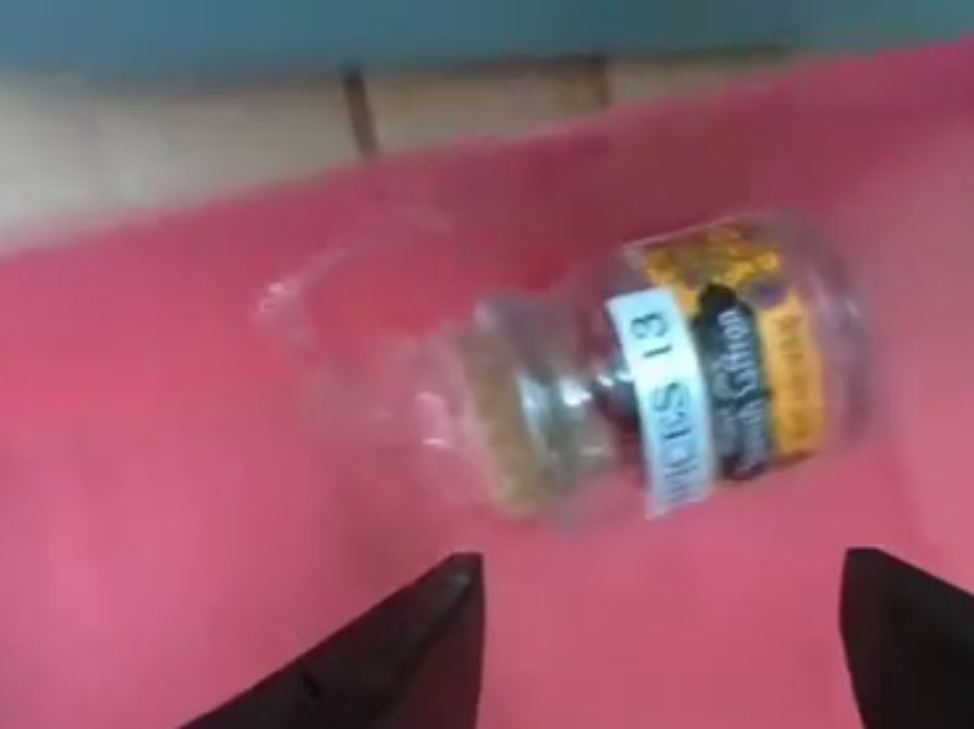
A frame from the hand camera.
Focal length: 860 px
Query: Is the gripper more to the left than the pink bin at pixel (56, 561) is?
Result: no
